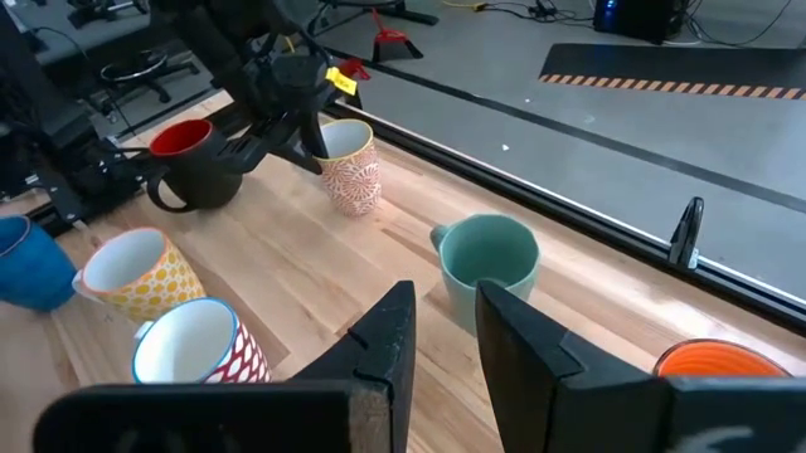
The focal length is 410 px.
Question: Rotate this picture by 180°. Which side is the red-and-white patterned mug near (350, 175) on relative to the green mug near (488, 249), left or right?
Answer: right

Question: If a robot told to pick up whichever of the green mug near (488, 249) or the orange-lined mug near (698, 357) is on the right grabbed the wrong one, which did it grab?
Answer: the green mug

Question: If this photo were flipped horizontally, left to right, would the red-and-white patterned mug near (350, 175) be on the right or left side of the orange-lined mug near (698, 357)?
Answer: right

